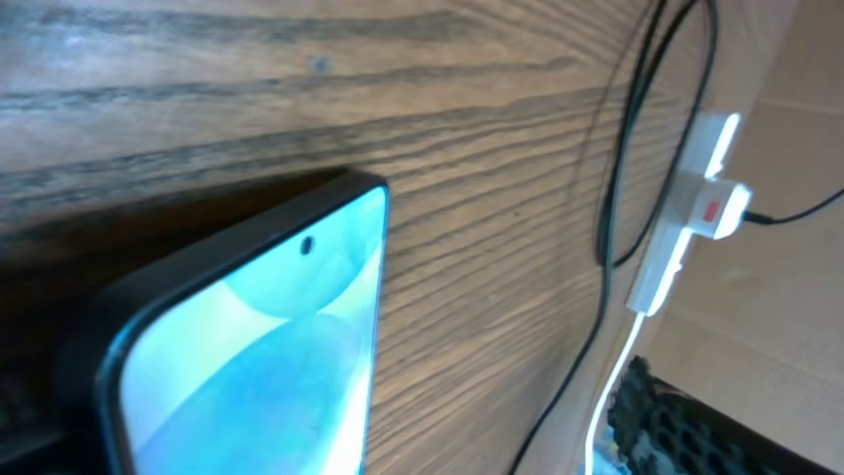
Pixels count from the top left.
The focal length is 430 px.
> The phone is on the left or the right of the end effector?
left
